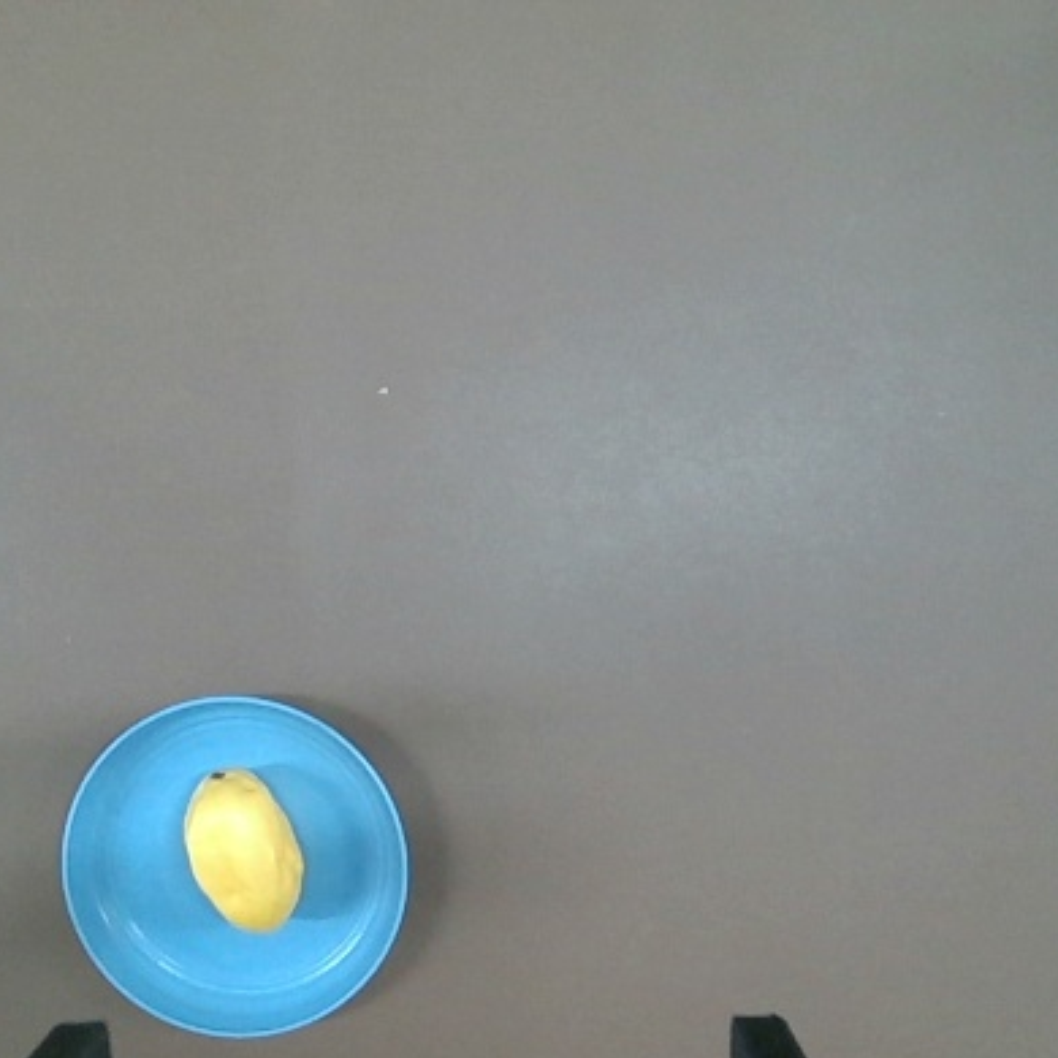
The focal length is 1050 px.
Should a rope on the oval yellow potato seen at x=248, y=861 be pulled leftwards to centre it in the frame?
No.
Which half of the photo could be discarded by mistake without losing the oval yellow potato seen at x=248, y=861, left or right?
Right.
Which would hide a smaller part of the camera image when carried close to the lens, the oval yellow potato seen at x=248, y=861 or the blue plate seen at x=218, y=977?
The oval yellow potato.
If the length of the oval yellow potato seen at x=248, y=861 is found by multiplying the length of the blue plate seen at x=218, y=977 by some factor, would a factor bigger than 1 be wrong?
Yes.
